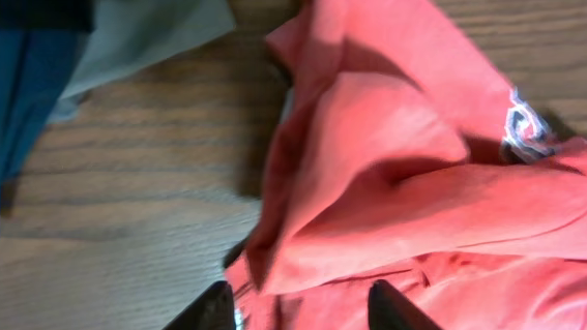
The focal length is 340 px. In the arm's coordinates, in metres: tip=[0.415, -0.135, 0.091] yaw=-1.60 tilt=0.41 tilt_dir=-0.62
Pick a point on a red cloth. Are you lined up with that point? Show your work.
Red cloth: pixel (399, 205)
Spot straight below the gripper: (268, 234)
Error right in the image ≈ 0.061 m
Error up in the image ≈ 0.014 m
Image right, in the arm's axes = (cos(yaw), sin(yaw)) = (cos(-1.60), sin(-1.60)) = (-0.029, -1.000)
Image up, in the arm's axes = (-sin(yaw), cos(yaw)) = (1.000, -0.029)
Move = error right × image right + error up × image up = 0.061 × (-0.029, -1.000) + 0.014 × (1.000, -0.029) = (0.012, -0.061) m
New position = tip + move = (0.415, -0.135) + (0.012, -0.061) = (0.427, -0.196) m
Distance to move = √(0.012² + (-0.061)²) = 0.062 m
Lined up (within 0.02 m)? 0.062 ≥ 0.02, so no
